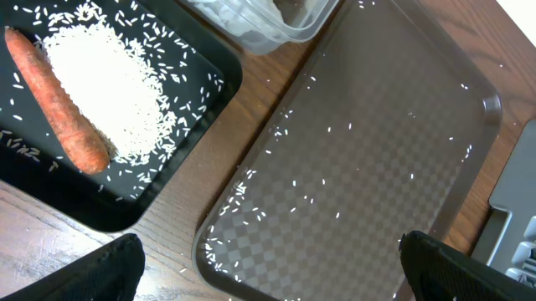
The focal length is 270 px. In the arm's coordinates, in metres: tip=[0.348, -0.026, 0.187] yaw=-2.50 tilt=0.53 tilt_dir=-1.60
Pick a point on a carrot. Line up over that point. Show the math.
Carrot: at (58, 100)
Where the gripper would land: (203, 174)
Offset right in the image ~ -0.117 m
Offset up in the image ~ 0.066 m
Image right, in the arm's axes = (cos(yaw), sin(yaw)) = (cos(-2.50), sin(-2.50)) = (-0.801, -0.598)
Image up, in the arm's axes = (-sin(yaw), cos(yaw)) = (0.598, -0.801)
Move = offset right * image right + offset up * image up = -0.117 * (-0.801, -0.598) + 0.066 * (0.598, -0.801) = (0.133, 0.017) m
Goal = tip + move = (0.348, -0.026) + (0.133, 0.017) = (0.481, -0.009) m
Distance to move = sqrt(0.133**2 + 0.017**2) = 0.134 m
Lined up already (within 0.02 m)? 0.134 >= 0.02, so no
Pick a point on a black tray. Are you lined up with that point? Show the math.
Black tray: at (110, 217)
Where the gripper would land: (203, 174)
Offset right in the image ~ -0.083 m
Offset up in the image ~ -0.034 m
Image right, in the arm's axes = (cos(yaw), sin(yaw)) = (cos(-2.50), sin(-2.50)) = (-0.801, -0.598)
Image up, in the arm's axes = (-sin(yaw), cos(yaw)) = (0.598, -0.801)
Move = offset right * image right + offset up * image up = -0.083 * (-0.801, -0.598) + (-0.034) * (0.598, -0.801) = (0.046, 0.077) m
Goal = tip + move = (0.348, -0.026) + (0.046, 0.077) = (0.394, 0.051) m
Distance to move = sqrt(0.046**2 + 0.077**2) = 0.090 m
Lined up (within 0.02 m)? 0.090 >= 0.02, so no
